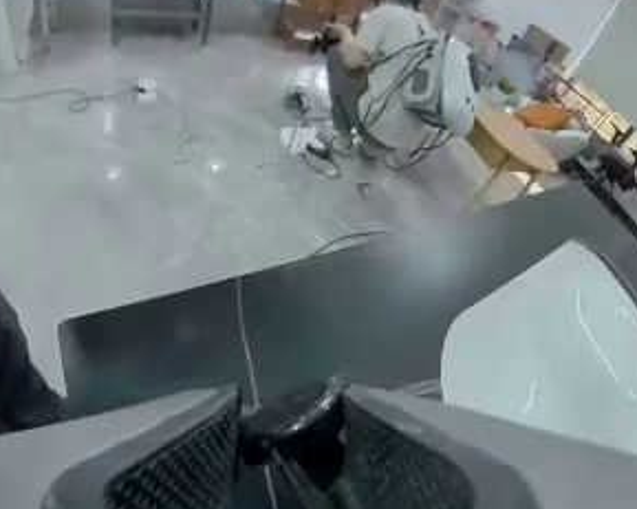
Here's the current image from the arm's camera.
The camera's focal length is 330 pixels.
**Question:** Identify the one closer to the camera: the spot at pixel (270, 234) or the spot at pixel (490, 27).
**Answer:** spot at pixel (270, 234)

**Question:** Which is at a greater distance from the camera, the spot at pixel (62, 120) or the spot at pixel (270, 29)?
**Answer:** spot at pixel (270, 29)

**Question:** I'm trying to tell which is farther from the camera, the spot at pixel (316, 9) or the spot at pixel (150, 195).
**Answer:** spot at pixel (316, 9)

